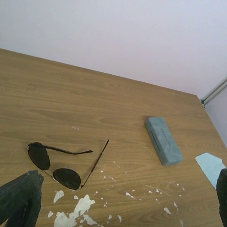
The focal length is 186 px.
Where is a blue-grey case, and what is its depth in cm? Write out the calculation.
Position in the image: (162, 140)
Opposite edges: (153, 117), (174, 164)
Apparent size = √((174 − 153)² + (164 − 117)²) = 51 px
Actual size ≈ 16.5 cm
Distance from the camera = focal length × actual size / apparent size = 186 × 16.5 / 51 = 60.2 cm
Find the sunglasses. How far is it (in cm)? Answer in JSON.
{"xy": [65, 177], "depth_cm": 38.1}
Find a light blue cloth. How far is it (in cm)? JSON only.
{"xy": [210, 166], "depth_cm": 65.7}
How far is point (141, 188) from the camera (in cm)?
47.8
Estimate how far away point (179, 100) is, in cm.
83.6
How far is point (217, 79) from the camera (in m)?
0.877
